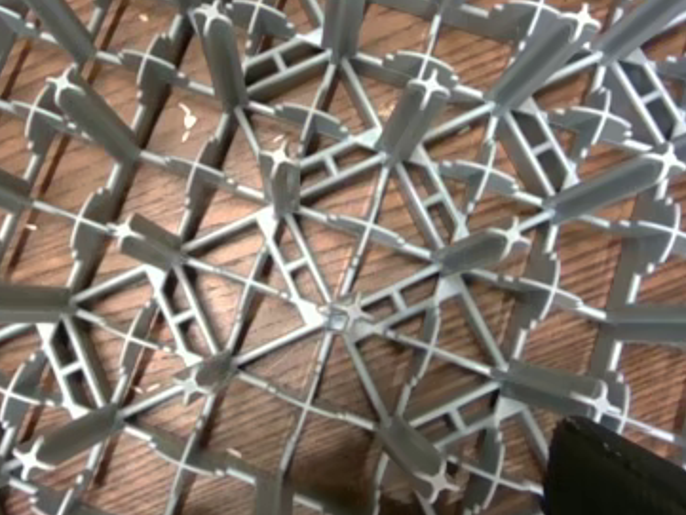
Prompt: Quick one: depth of point (662,477) in centimeters? Format: JSON
Response: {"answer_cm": 8.0}

Prompt: camera to point (645,350) distance pls
Report lengths in centimeters. Format: JSON
Response: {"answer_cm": 27.7}

Prompt: Straight-line distance, point (658,187) to point (645,350) in centimeters? Format: JSON
Response: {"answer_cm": 6.8}

Prompt: If I'm looking through this camera, how far away is point (584,166) in centimeters? Format: JSON
Response: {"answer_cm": 28.2}

Prompt: So how far away from us is point (392,305) in this picture in centimeters? Format: JSON
Response: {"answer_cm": 26.7}

Prompt: At what distance from the camera does point (196,308) appear in centimeters? Format: JSON
Response: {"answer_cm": 25.6}

Prompt: What's the z-distance of point (339,506) from the camera in centimeters? Format: JSON
Response: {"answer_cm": 25.6}

Prompt: the depth at point (658,187) in centimeters? Format: JSON
Response: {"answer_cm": 27.8}

